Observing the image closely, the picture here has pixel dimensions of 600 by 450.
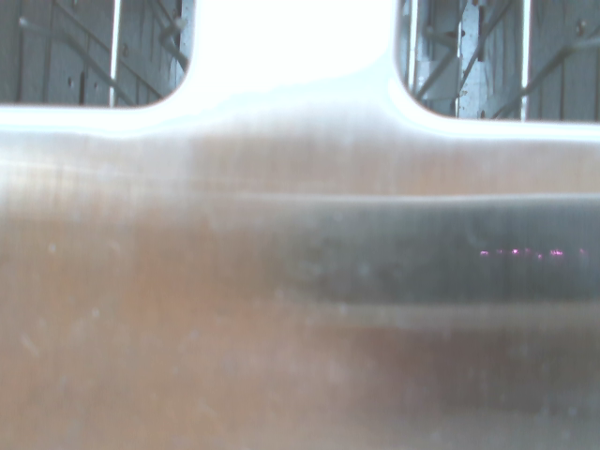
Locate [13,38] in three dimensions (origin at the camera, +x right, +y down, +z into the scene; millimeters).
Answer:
(-53, -33, 105)

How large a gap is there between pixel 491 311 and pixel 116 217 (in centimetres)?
3.4

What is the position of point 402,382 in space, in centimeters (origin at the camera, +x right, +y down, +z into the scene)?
(0.9, 1.4, 5.0)

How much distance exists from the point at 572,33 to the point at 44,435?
5.07 inches

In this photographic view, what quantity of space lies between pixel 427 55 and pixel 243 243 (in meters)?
0.172

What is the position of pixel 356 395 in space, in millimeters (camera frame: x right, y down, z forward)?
(5, 15, 50)

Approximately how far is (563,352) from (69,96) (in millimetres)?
114

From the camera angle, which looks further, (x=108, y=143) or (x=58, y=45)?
(x=58, y=45)

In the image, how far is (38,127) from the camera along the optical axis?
0.170 ft

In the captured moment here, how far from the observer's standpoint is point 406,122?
51 millimetres

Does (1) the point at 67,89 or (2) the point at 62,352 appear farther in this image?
(1) the point at 67,89

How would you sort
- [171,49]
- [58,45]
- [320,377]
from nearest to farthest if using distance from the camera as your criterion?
[320,377] → [58,45] → [171,49]

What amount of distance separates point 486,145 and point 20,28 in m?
0.094

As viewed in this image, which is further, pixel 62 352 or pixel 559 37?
pixel 559 37

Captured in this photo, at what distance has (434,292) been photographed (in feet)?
0.164

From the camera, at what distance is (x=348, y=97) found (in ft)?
0.167

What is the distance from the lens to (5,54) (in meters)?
0.103

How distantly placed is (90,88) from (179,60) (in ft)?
0.203

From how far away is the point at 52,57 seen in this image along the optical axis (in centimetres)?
11.9

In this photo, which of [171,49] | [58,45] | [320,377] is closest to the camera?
[320,377]

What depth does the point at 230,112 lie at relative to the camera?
0.051 metres

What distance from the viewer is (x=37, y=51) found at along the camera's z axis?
0.114m

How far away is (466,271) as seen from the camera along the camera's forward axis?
50 mm
